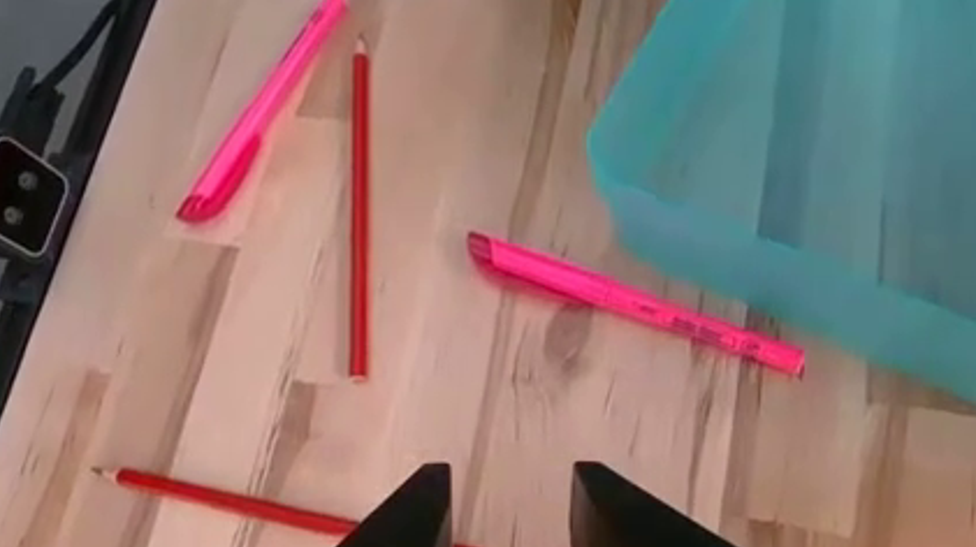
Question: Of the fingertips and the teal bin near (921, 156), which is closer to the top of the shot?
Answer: The teal bin near (921, 156) is nearer the top of the shot than the fingertips.

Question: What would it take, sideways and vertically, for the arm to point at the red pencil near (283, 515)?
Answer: 7.7 cm to the left and 10.9 cm down to line up with the red pencil near (283, 515).

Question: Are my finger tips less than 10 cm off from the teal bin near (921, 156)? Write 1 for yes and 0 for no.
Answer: 0

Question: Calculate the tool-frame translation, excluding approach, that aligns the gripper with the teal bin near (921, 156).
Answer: To center the teal bin near (921, 156) on the tool axis, the gripper moves 17.6 cm to the right and 2.9 cm up.

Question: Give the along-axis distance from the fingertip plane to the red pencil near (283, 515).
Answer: I'd say 16.7 cm.

